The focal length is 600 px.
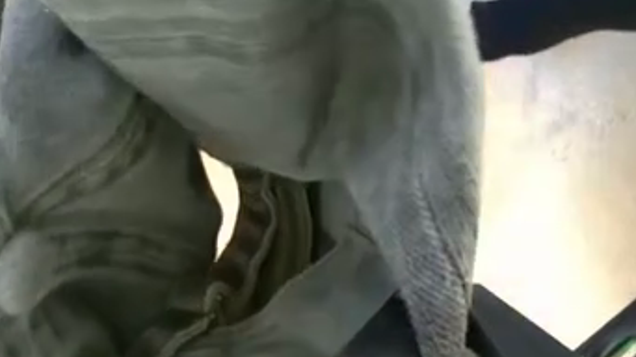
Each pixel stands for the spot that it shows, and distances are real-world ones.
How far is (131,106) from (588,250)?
1.742 m

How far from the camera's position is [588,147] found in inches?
64.67

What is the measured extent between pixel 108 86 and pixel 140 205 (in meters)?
0.029

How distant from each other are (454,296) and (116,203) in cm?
9.1

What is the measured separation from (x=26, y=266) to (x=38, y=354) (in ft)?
0.067

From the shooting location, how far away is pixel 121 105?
14.1 cm

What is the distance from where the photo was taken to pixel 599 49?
1644 mm

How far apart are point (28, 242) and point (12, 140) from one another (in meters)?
0.021

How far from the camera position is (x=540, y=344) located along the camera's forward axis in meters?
0.074

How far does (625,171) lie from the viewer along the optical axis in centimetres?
171.6

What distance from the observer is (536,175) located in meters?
1.555

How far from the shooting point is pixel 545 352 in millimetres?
72

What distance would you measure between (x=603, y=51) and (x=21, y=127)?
1793 millimetres

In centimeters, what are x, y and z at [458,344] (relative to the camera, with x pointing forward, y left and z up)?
(7.9, -1.9, -2.3)

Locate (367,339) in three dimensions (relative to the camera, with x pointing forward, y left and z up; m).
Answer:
(0.078, -0.007, -0.021)

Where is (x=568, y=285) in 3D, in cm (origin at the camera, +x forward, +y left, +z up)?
(162.8, -70.8, -30.2)

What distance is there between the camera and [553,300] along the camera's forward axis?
160.4 cm

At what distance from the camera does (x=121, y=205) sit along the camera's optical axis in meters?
0.146
